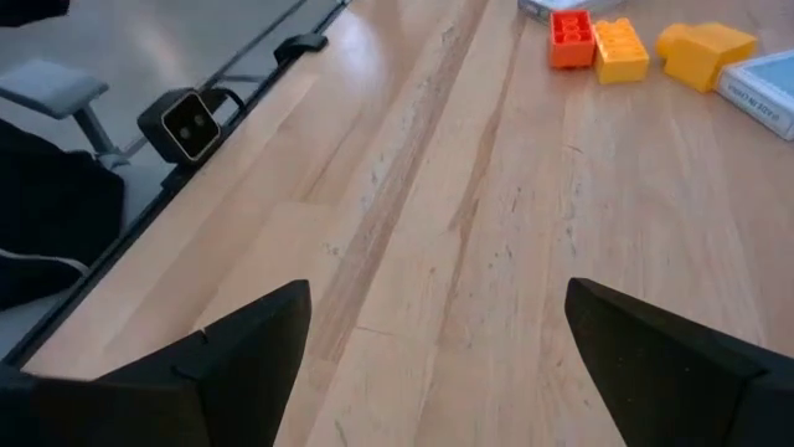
Query: Would telling the robot to swing its gripper rightward in the camera frame send it away from it or toward it, with respect to the yellow brick located at <622, 57>?
Result: Toward it
Query: If I rotate the picture 90 degrees clockwise, is the gripper above or below the orange brick located at <572, 41>?
Result: Above
